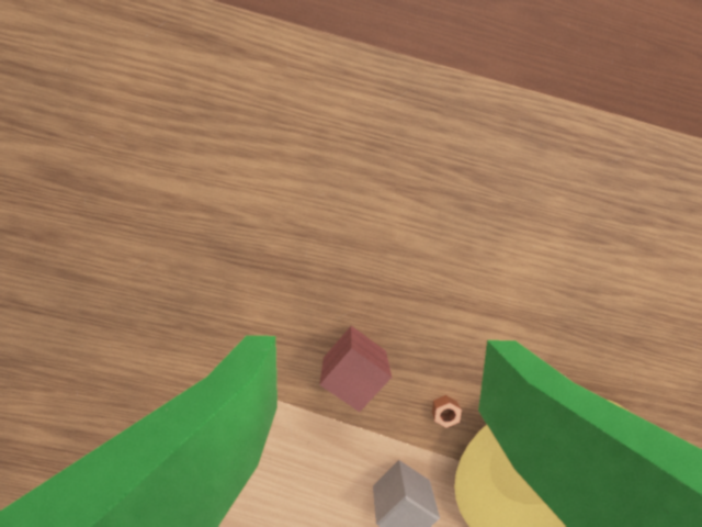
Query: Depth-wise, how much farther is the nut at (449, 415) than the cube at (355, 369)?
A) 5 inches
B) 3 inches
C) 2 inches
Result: C
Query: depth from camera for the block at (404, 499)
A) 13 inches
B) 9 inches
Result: B
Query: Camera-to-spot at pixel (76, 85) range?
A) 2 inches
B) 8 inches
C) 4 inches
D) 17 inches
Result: B
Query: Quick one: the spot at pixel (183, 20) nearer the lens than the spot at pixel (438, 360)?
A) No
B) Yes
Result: B
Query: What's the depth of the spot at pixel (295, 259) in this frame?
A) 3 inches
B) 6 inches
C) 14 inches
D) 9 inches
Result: D
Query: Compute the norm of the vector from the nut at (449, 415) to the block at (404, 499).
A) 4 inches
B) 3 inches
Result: B
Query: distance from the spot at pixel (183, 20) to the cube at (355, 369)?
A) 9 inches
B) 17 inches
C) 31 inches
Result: A
